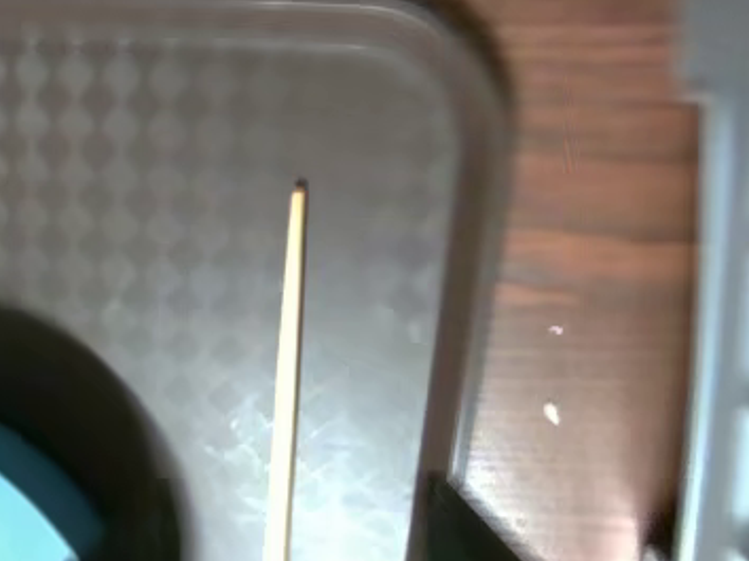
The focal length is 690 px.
> Camera distance of the wooden chopstick at 295,272, in cm? Format: JSON
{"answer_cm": 24.6}
> How far do I shift left or right to line up with the wooden chopstick at 295,272, in cm? Format: JSON Use signs: + is right.
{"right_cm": 0.2}
